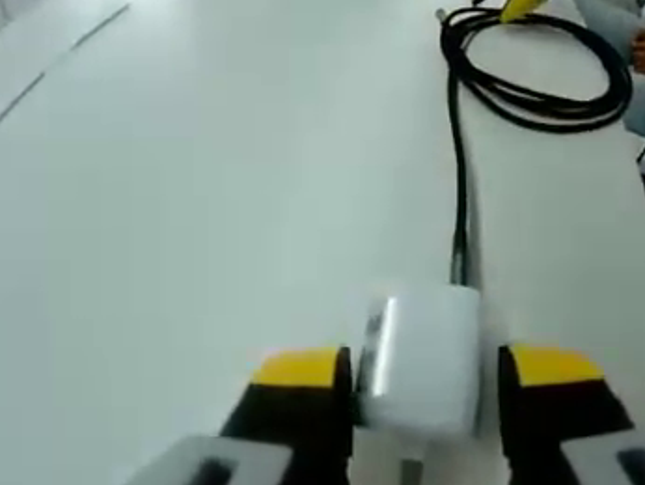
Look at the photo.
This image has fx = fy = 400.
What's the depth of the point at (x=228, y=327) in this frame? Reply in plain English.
164 mm or so.
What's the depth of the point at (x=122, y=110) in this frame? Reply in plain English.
274 mm or so.
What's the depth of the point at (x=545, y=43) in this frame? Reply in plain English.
251 mm or so.
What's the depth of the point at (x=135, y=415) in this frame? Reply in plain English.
146 mm or so.
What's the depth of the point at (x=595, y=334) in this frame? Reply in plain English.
129 mm or so.
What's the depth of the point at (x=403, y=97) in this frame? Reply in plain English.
230 mm or so.
